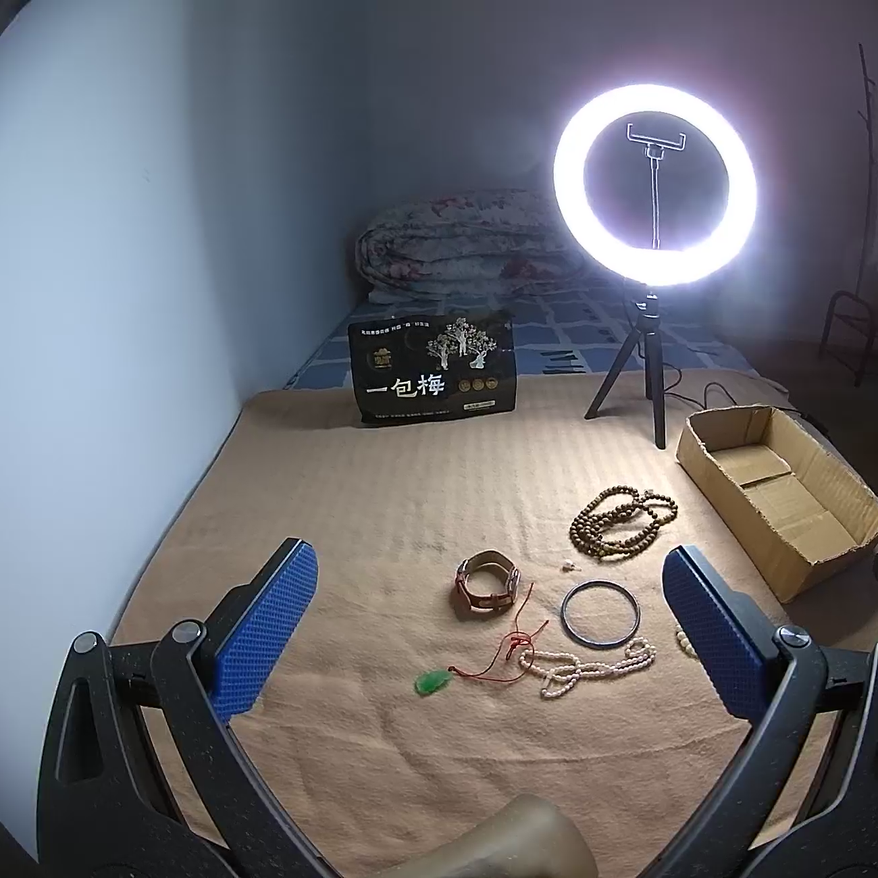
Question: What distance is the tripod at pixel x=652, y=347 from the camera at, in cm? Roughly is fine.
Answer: 51 centimeters

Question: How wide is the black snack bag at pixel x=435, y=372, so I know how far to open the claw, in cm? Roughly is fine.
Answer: 15 centimeters

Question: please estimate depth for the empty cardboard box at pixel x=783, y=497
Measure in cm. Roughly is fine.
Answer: 40 centimeters

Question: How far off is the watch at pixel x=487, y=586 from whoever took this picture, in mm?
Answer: 355 millimeters

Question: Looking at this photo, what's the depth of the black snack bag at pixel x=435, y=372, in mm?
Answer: 572 millimeters

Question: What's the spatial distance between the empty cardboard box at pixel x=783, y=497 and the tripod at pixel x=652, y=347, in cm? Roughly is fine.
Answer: 26 centimeters

